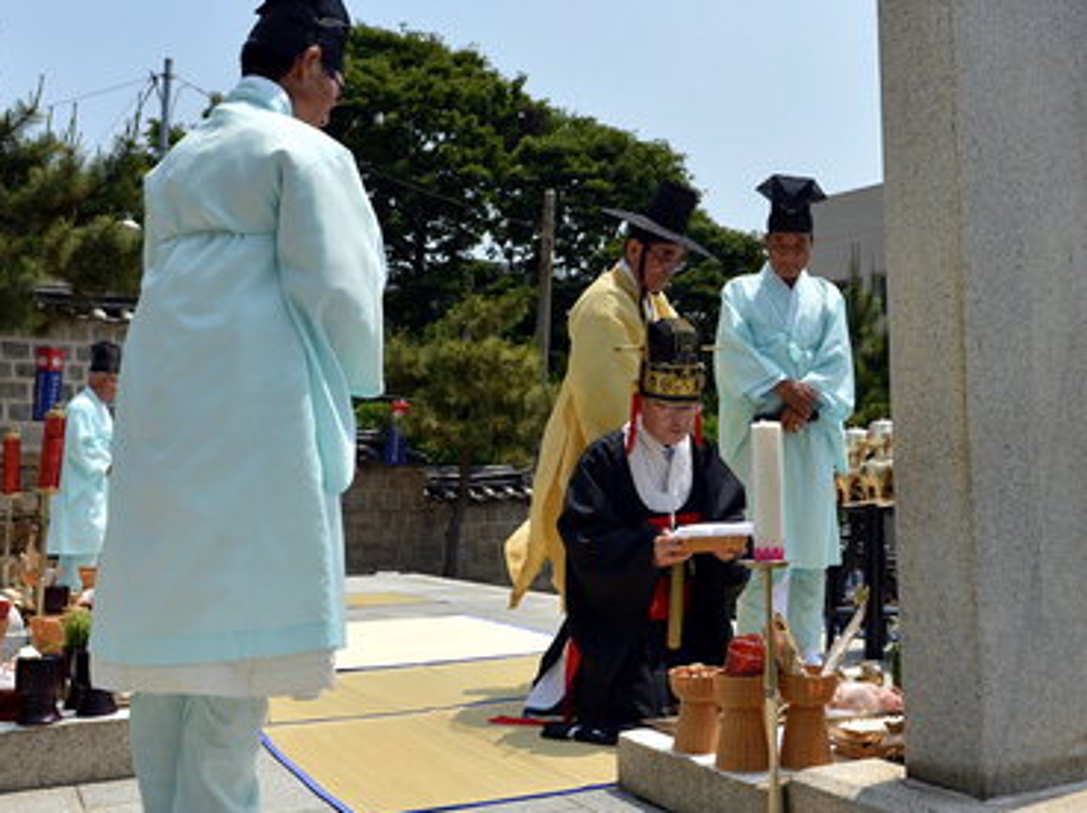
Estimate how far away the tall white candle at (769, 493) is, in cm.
313.3
